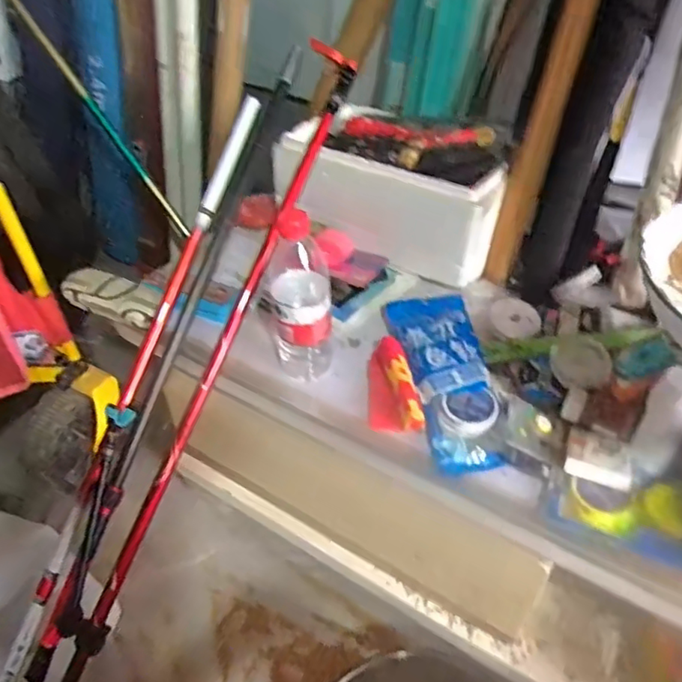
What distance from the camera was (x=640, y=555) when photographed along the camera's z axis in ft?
1.72

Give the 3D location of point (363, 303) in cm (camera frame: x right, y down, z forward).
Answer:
(3.0, -4.9, 77.1)

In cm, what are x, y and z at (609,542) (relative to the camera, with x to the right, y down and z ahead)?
(24.6, 18.5, 53.8)

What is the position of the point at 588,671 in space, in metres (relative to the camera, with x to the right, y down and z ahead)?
(0.321, 0.428, 0.762)

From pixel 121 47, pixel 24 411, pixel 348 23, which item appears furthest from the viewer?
pixel 121 47

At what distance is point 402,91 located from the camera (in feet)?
3.43

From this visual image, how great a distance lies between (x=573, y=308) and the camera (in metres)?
0.73

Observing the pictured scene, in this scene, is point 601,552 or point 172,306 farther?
point 172,306

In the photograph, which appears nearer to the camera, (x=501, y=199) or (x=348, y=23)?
(x=501, y=199)

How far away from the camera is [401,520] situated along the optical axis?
84.5 centimetres

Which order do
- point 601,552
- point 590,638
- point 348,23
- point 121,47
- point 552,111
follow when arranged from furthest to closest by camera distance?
1. point 121,47
2. point 348,23
3. point 590,638
4. point 552,111
5. point 601,552

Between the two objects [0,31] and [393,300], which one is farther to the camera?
[0,31]

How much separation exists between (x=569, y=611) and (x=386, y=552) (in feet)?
0.87

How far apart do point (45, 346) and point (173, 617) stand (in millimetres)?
510

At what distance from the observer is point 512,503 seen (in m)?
0.58

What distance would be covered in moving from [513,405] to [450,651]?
38.9 cm

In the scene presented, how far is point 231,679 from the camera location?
855 mm

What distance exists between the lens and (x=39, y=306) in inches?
35.20

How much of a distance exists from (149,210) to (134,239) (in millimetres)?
73

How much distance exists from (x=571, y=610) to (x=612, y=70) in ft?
2.29

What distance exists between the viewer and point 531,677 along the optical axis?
2.496ft

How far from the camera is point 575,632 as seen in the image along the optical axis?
0.80m

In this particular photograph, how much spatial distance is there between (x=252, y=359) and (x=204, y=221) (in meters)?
0.19
